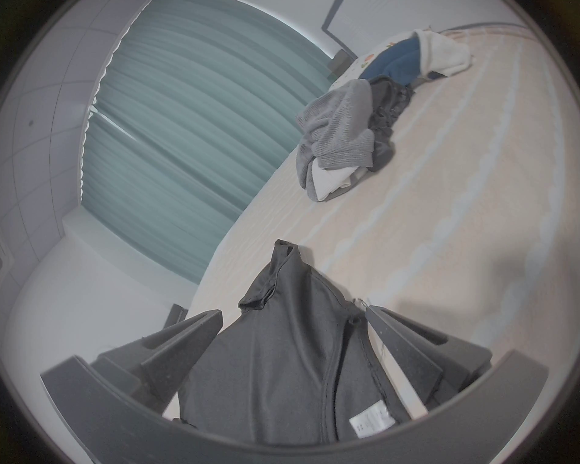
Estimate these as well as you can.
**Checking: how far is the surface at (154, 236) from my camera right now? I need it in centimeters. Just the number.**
174.4

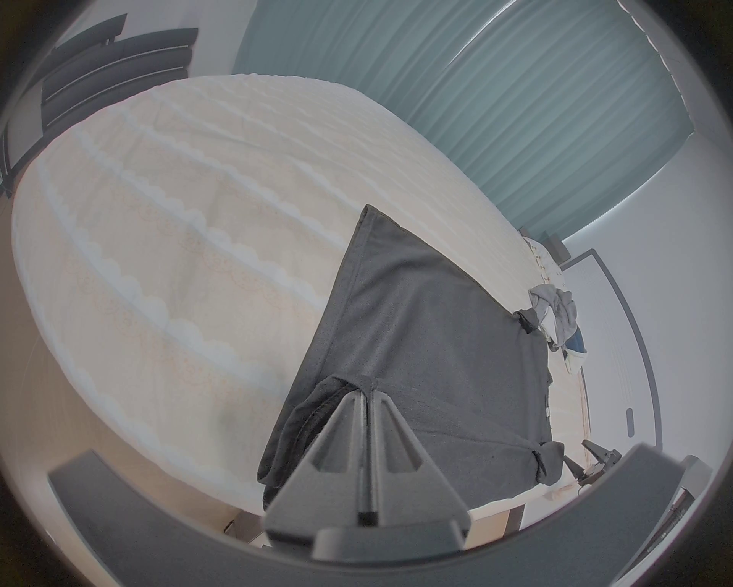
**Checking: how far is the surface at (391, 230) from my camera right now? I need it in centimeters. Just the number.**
26.0

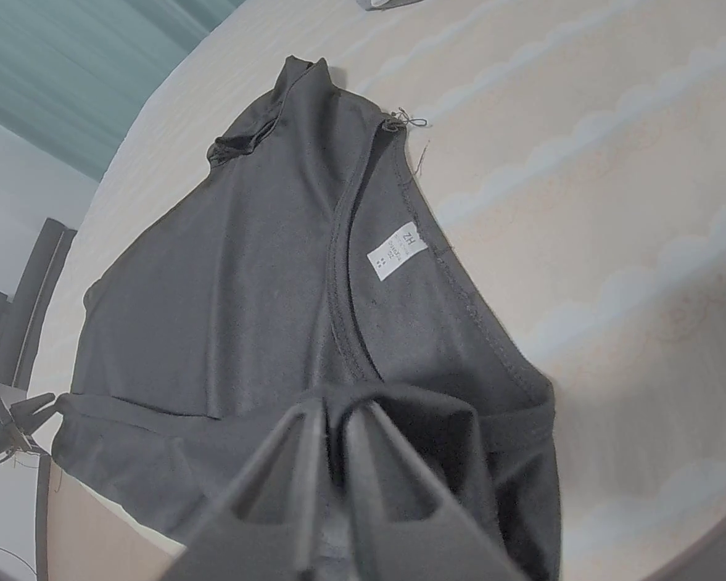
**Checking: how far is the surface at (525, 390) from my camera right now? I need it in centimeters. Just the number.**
12.1

